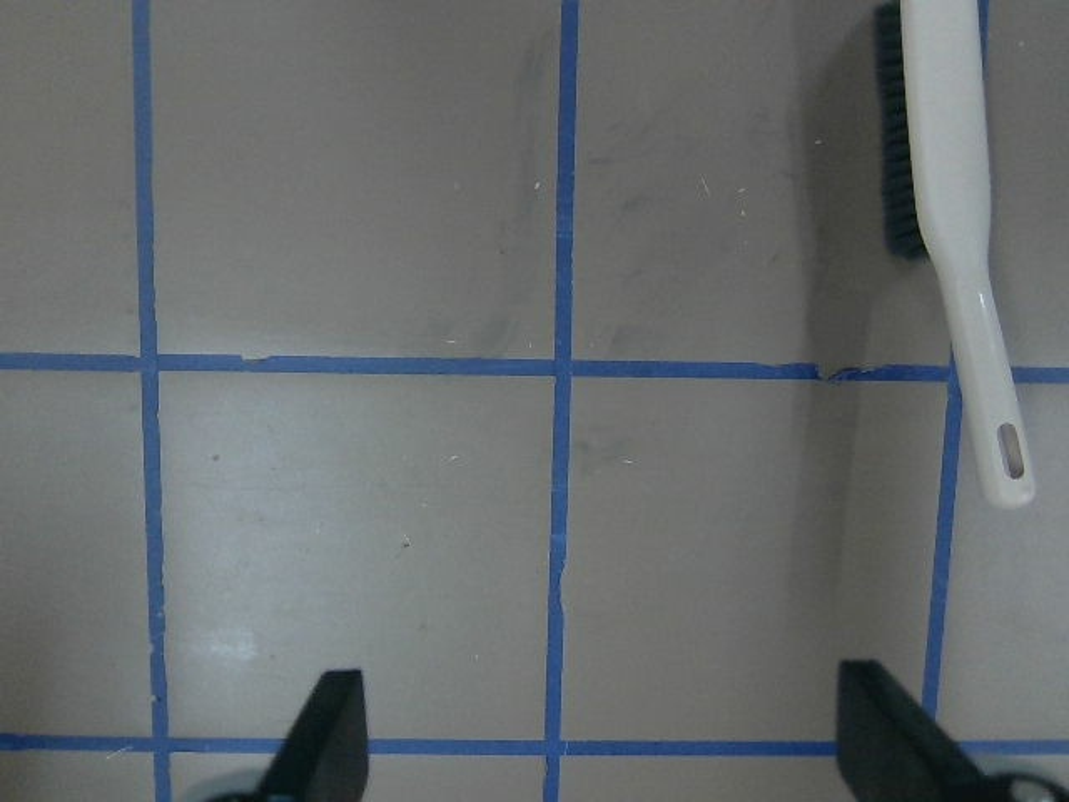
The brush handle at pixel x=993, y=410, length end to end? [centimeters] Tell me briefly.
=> Around 12.4 cm long.
